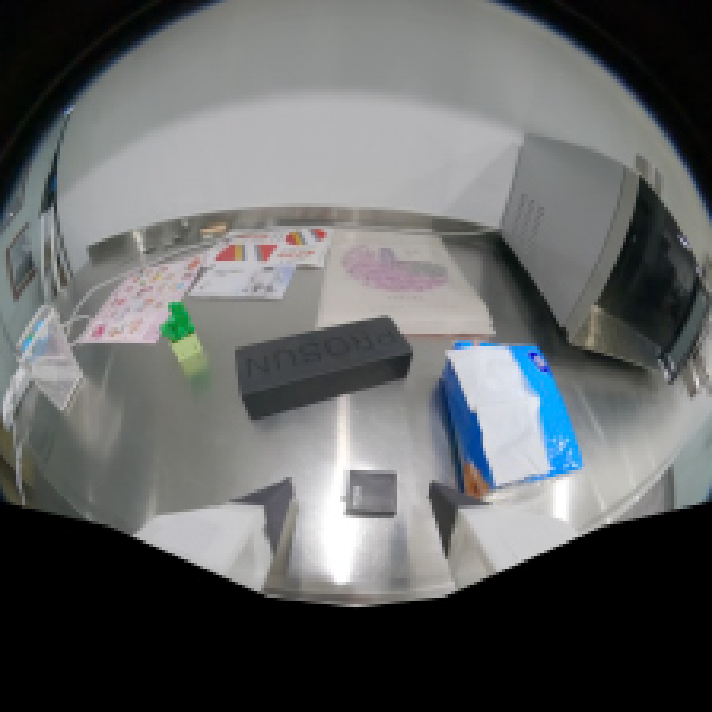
The scene depth at pixel 529,398 is 19.1 cm.
From the viewpoint of this photo, the GoPro battery located at 373,491 is 18.5 cm away.
Comparing the patterned mat located at 398,271 with the steel table located at 239,462, the object at greater depth is the patterned mat.
